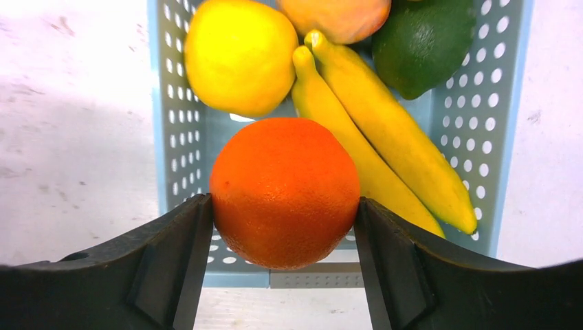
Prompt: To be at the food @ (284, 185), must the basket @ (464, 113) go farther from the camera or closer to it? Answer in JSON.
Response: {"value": "closer"}

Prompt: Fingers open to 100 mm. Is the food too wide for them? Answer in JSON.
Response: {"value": false}

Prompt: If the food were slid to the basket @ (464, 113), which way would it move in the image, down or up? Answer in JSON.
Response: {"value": "up"}

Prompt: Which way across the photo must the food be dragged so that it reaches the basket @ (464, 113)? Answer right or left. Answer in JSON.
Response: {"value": "right"}

